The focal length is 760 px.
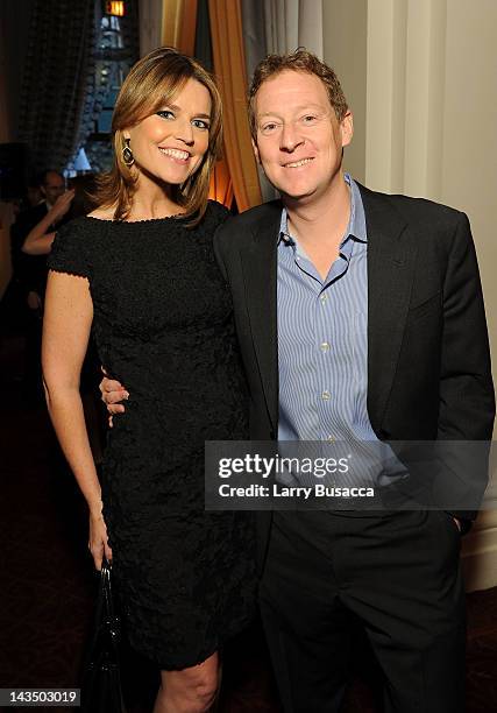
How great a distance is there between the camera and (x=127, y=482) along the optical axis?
5.86 feet

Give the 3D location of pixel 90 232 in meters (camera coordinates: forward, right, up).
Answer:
(1.79, -0.37, 0.29)

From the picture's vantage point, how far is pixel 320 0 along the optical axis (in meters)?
2.94

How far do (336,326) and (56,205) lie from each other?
13.5 ft

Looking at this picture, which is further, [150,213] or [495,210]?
[495,210]

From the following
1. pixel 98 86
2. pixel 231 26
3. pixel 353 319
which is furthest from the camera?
pixel 98 86

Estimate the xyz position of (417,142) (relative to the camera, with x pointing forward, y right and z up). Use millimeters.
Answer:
(2416, 536, 679)

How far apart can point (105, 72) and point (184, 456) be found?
9.42m

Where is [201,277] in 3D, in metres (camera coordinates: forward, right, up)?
(1.80, -0.11, 0.19)

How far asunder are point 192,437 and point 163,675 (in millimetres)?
617

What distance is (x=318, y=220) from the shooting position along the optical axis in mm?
1640

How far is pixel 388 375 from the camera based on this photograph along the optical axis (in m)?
1.59

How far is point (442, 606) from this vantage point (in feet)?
5.45

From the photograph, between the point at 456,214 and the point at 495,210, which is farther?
the point at 495,210

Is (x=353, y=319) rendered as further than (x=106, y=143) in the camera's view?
No

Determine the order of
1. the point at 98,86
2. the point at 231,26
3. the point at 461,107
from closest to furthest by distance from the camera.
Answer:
the point at 461,107 → the point at 231,26 → the point at 98,86

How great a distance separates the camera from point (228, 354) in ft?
6.06

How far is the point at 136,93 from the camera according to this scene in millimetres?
1741

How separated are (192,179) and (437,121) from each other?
2.93ft

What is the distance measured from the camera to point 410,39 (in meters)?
2.34

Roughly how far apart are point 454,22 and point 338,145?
99 cm

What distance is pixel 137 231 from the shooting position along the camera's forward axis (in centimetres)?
181

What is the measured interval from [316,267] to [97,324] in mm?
534
